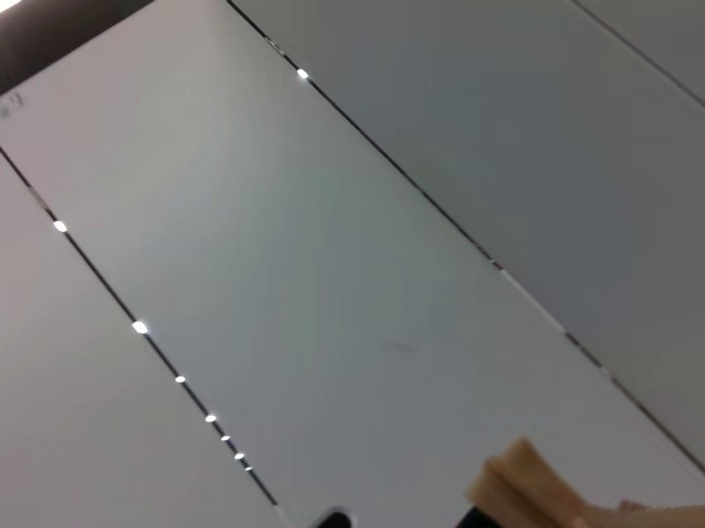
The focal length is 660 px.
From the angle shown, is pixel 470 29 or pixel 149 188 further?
pixel 149 188

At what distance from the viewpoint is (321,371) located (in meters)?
0.838

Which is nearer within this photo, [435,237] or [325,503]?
[325,503]

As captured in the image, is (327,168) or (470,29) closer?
(470,29)

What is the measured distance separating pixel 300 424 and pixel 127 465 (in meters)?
0.204

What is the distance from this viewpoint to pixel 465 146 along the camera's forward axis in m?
0.813

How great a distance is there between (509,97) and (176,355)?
500 millimetres

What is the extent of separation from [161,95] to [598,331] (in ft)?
2.237

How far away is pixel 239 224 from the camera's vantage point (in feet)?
2.969

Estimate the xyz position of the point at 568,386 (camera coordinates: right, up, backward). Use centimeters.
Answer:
(26.4, -15.3, -84.8)

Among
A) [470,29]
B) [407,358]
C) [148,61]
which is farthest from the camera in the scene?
[148,61]

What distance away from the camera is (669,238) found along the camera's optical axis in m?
0.666

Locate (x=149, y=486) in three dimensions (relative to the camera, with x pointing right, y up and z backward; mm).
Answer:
(-242, -255, -773)

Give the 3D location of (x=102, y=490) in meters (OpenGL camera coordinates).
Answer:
(-0.293, -0.257, -0.769)

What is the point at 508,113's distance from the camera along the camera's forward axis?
2.376 ft

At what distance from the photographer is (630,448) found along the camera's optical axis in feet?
2.710

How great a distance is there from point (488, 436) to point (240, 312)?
1.138 feet

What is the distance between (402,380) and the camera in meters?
0.839

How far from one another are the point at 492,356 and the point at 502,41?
39.0 cm

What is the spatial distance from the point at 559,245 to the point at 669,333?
153 millimetres

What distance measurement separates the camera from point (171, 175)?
92.4 centimetres

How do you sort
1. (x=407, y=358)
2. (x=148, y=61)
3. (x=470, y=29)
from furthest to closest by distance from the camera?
1. (x=148, y=61)
2. (x=407, y=358)
3. (x=470, y=29)

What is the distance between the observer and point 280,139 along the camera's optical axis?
954mm
